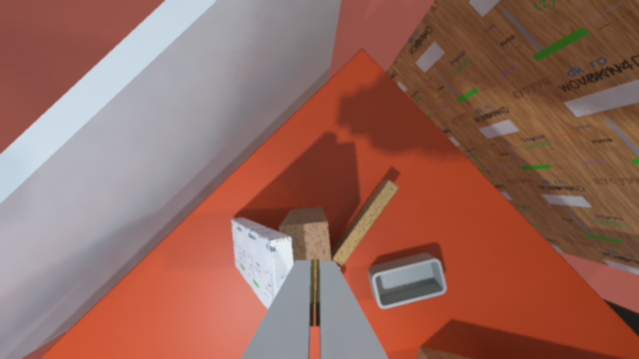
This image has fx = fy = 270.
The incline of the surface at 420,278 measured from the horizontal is 0°.
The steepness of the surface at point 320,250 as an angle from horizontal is 0°.
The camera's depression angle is 88°.
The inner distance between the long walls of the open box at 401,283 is 3.1 centimetres.
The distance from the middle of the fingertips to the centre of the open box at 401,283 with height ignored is 11.5 centimetres.
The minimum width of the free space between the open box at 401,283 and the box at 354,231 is 3.2 centimetres.
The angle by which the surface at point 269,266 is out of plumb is 26°.
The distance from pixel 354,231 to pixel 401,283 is 8.6 centimetres.
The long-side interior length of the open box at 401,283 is 6.7 centimetres.
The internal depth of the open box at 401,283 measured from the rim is 2.1 centimetres.
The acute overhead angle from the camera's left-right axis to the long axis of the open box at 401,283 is 13°.
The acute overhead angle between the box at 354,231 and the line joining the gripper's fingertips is 54°.
